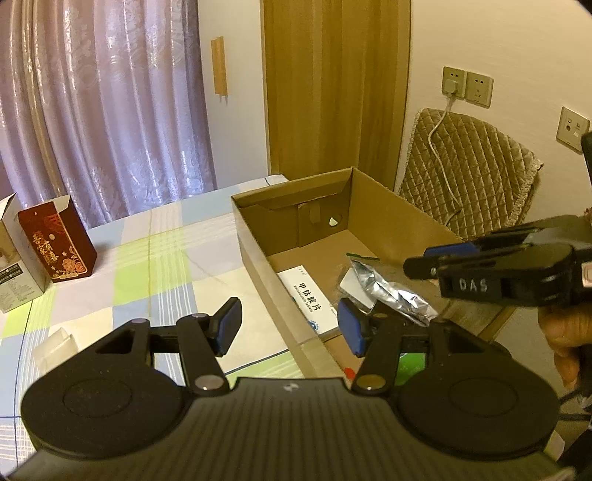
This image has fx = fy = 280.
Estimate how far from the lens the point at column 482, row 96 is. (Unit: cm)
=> 53.7cm
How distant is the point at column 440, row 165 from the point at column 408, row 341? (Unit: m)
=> 0.760m
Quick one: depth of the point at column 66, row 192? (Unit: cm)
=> 107.5cm
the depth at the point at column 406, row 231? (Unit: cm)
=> 36.9cm
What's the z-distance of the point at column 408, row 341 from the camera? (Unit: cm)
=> 8.6cm
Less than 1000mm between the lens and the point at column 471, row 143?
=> yes
